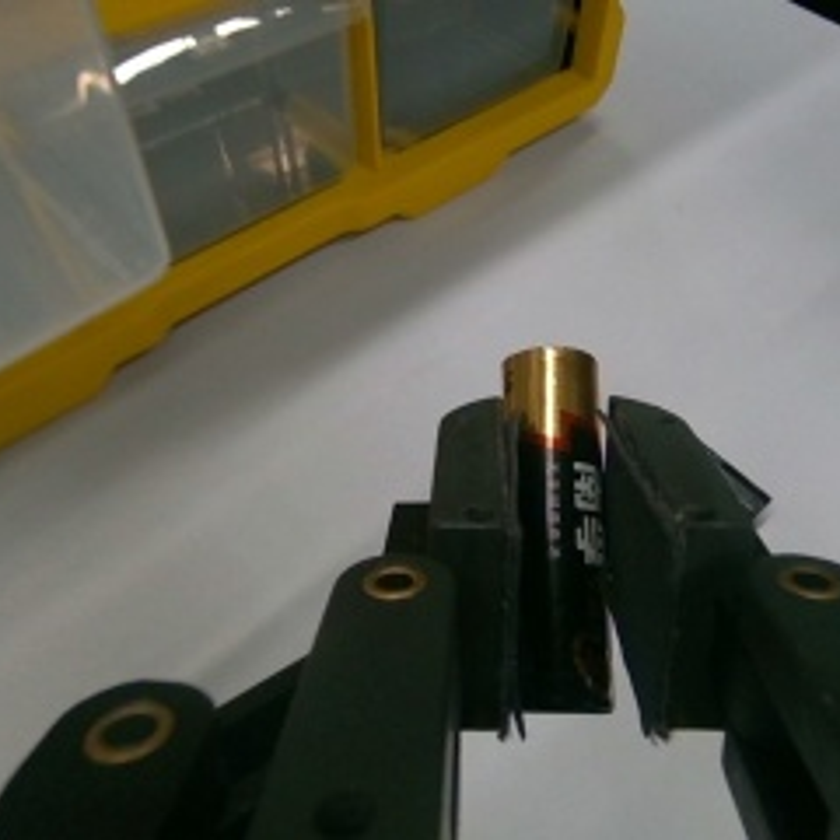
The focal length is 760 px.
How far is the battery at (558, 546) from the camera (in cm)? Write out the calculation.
Physical span ~ 4.2 cm
Edges: (549, 347), (567, 707)
Span in the image = sqrt((567 - 549)**2 + (707 - 347)**2) = 360 px
Depth = focal length * physical span / span in the image = 760 * 4.2 / 360 = 8.9 cm
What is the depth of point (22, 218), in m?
0.117
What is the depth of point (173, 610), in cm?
21.8
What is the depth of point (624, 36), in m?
0.419
